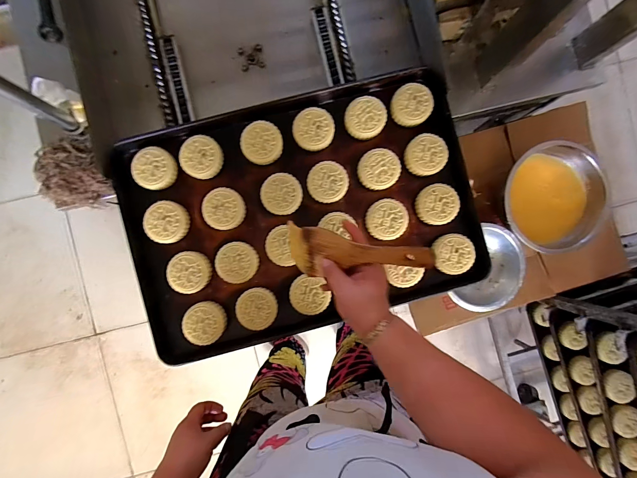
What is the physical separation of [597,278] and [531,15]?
58.3 cm

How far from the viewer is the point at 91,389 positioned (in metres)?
1.166

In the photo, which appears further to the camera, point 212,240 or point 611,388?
point 611,388

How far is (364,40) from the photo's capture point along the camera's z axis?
582mm

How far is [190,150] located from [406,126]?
385 mm

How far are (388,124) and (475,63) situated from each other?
0.222 meters

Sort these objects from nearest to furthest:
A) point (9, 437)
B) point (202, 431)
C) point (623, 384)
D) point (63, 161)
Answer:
1. point (202, 431)
2. point (63, 161)
3. point (623, 384)
4. point (9, 437)

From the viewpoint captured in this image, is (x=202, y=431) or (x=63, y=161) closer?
(x=202, y=431)

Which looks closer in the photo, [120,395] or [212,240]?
[212,240]

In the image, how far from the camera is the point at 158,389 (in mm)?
1200

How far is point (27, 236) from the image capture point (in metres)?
1.152

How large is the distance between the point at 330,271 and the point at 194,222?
282 mm

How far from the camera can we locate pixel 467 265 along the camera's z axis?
51.3cm

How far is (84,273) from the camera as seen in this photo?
3.826 feet

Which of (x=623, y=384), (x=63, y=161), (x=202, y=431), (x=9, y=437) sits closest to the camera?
(x=202, y=431)

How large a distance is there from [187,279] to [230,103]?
33.5 cm

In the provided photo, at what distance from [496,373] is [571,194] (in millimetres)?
871

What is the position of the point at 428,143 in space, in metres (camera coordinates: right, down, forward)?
(0.193, -0.167, 0.514)

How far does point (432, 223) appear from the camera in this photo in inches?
20.42

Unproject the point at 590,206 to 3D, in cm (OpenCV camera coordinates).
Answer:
(58.4, -7.0, 62.8)

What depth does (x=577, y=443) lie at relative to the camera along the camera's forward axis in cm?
87.1

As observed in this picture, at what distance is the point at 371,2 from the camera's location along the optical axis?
1.909 ft

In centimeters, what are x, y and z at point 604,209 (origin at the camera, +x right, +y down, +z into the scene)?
(61.7, -6.3, 63.1)
